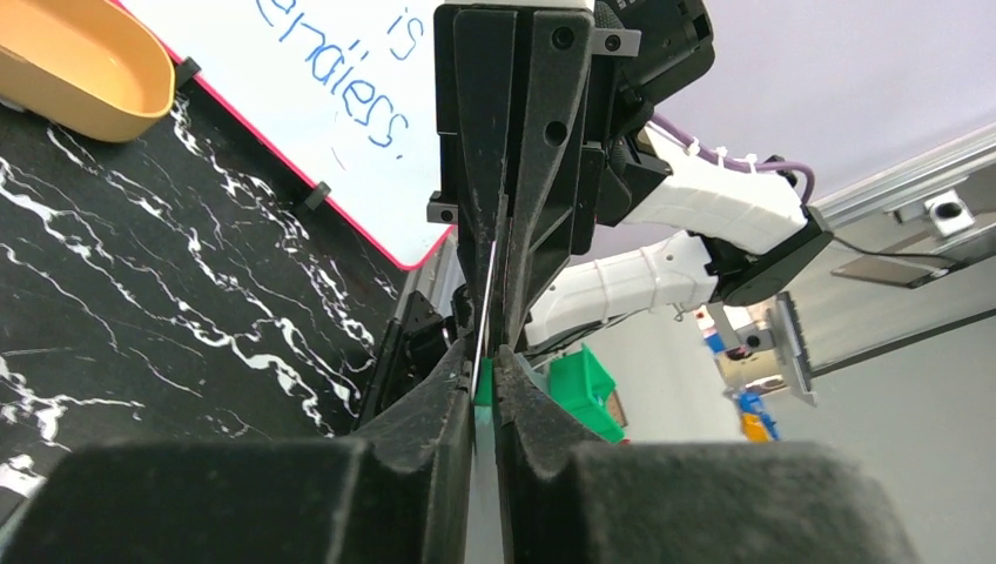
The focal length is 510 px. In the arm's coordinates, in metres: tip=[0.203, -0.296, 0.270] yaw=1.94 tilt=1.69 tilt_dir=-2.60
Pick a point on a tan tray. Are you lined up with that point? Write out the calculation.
Tan tray: pixel (85, 61)
Going straight down, the gripper lands at: (33, 563)
Error right in the image ≈ -0.172 m (as if seen from straight overhead; perspective puts the point's pixel right of the landing spot)
Error up in the image ≈ 0.290 m
Image right, in the arm's axes = (cos(yaw), sin(yaw)) = (cos(1.94), sin(1.94)) = (-0.361, 0.933)
Image up, in the arm's axes = (-sin(yaw), cos(yaw)) = (-0.933, -0.361)
Move = error right × image right + error up × image up = -0.172 × (-0.361, 0.933) + 0.290 × (-0.933, -0.361) = (-0.208, -0.265) m
Target = tip + move = (0.203, -0.296) + (-0.208, -0.265) = (-0.005, -0.561) m
Length of the move = √((-0.208)² + (-0.265)²) = 0.337 m
Lined up (within 0.02 m)? 0.337 ≥ 0.02, so no
